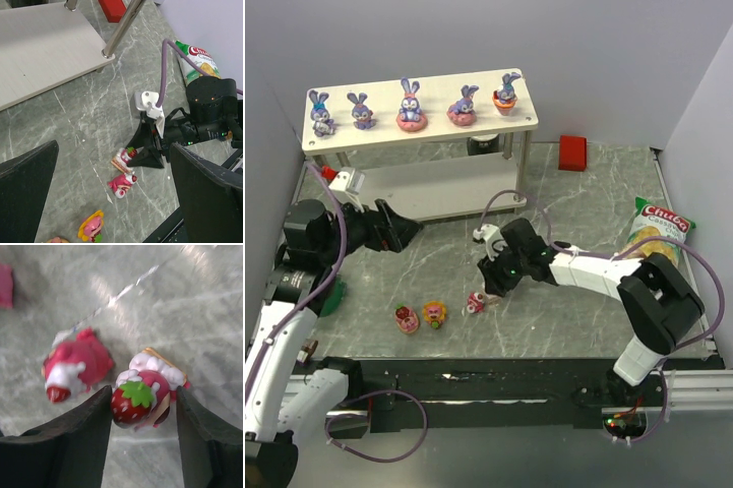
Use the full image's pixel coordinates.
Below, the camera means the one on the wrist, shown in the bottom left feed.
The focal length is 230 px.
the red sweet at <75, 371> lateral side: Left
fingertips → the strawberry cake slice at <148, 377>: 18 mm
